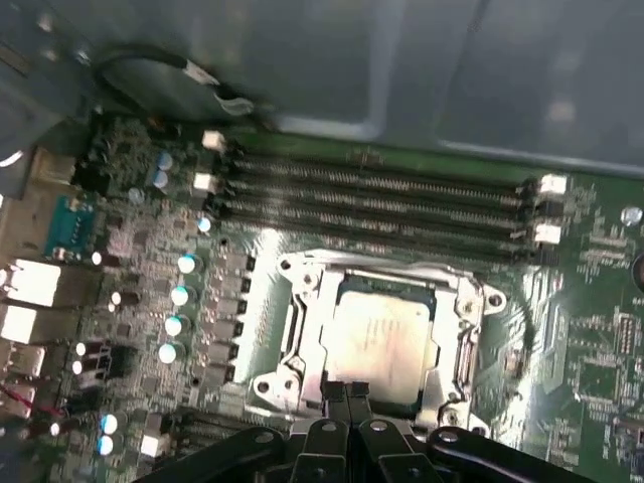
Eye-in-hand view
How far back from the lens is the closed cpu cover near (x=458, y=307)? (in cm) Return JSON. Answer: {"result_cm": 16.9}
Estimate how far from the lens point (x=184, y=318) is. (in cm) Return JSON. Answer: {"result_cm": 18.5}
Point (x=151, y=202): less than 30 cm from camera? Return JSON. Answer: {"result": true}
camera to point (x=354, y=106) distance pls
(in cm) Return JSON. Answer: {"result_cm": 16.4}
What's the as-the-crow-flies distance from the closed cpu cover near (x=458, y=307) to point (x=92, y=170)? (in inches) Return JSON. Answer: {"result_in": 7.1}
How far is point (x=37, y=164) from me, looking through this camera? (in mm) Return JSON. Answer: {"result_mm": 177}
